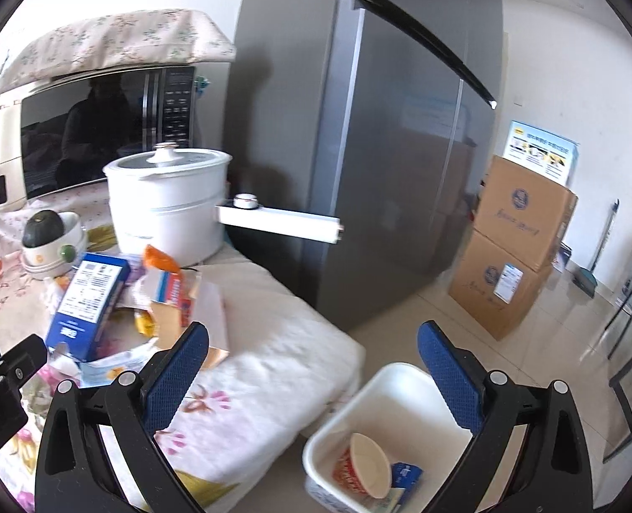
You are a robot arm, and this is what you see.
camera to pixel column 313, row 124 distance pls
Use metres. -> about 0.429 metres
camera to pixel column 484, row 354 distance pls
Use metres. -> about 0.699 metres
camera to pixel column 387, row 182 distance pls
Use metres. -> about 0.499 metres
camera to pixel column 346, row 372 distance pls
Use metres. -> about 0.280 metres
